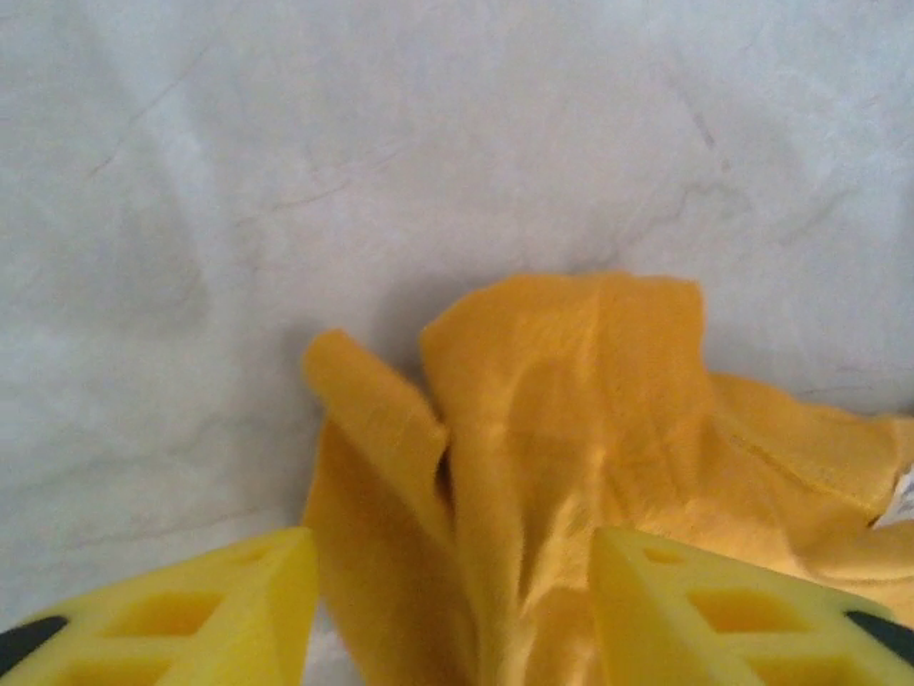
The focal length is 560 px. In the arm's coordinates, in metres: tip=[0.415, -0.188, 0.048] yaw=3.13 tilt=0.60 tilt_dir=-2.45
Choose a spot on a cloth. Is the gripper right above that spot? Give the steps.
Cloth: pixel (576, 415)
Where the gripper would land: (453, 557)
Offset right in the picture ≈ 0.025 m
Offset up in the picture ≈ 0.021 m
Picture right, in the arm's axes = (cos(yaw), sin(yaw)) = (cos(3.13), sin(3.13)) = (-1.000, 0.012)
Picture up, in the arm's axes = (-sin(yaw), cos(yaw)) = (-0.012, -1.000)
Move = offset right × picture right + offset up × picture up = 0.025 × (-1.000, 0.012) + 0.021 × (-0.012, -1.000) = (-0.025, -0.021) m
Goal = tip + move = (0.415, -0.188) + (-0.025, -0.021) = (0.390, -0.209) m
Distance to move = √((-0.025)² + (-0.021)²) = 0.033 m
Lined up (within 0.02 m)? 0.033 ≥ 0.02, so no
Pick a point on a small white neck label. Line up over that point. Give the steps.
Small white neck label: pixel (896, 515)
Where the gripper would land: (453, 557)
Offset right in the picture ≈ 0.123 m
Offset up in the picture ≈ -0.015 m, ignoring height (the point only appears above the landing spot because of the viewpoint)
Picture right, in the arm's axes = (cos(yaw), sin(yaw)) = (cos(3.13), sin(3.13)) = (-1.000, 0.012)
Picture up, in the arm's axes = (-sin(yaw), cos(yaw)) = (-0.012, -1.000)
Move = offset right × picture right + offset up × picture up = 0.123 × (-1.000, 0.012) + (-0.015) × (-0.012, -1.000) = (-0.123, 0.016) m
Goal = tip + move = (0.415, -0.188) + (-0.123, 0.016) = (0.292, -0.172) m
Distance to move = √((-0.123)² + 0.016²) = 0.124 m
Lined up before the move (within 0.02 m)? 0.124 ≥ 0.02, so no
